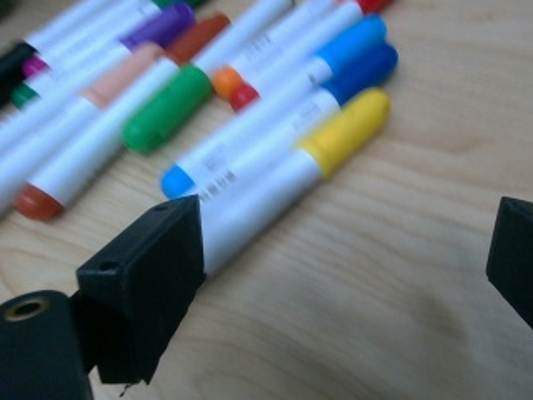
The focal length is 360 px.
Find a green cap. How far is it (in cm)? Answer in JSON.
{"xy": [175, 102], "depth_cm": 15.7}
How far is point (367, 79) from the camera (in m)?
0.161
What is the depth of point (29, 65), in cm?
17.8
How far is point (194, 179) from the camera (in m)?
0.134
